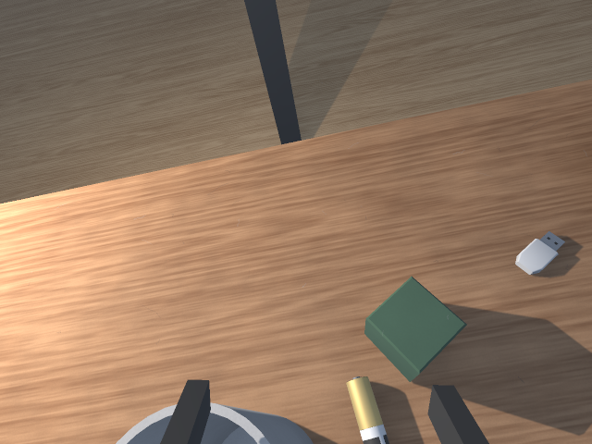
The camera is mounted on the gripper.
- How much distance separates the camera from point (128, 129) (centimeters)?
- 180.5 centimeters
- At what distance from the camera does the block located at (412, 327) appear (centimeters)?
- 19.2 centimeters
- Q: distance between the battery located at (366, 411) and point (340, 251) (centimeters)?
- 11.2 centimeters
